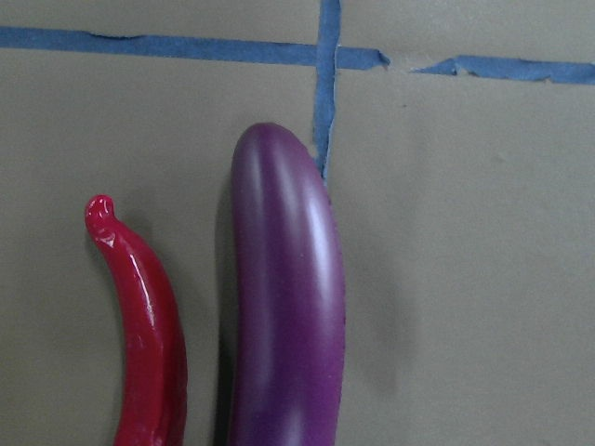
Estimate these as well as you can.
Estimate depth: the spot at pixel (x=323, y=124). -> It's 20 centimetres away.
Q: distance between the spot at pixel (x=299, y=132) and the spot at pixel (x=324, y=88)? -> roughly 2 centimetres
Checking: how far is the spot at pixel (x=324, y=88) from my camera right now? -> Depth: 20 centimetres.
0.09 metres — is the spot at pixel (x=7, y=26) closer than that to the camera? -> no
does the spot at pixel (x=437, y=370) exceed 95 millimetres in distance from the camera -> yes
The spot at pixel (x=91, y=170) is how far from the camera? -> Close to 20 centimetres.
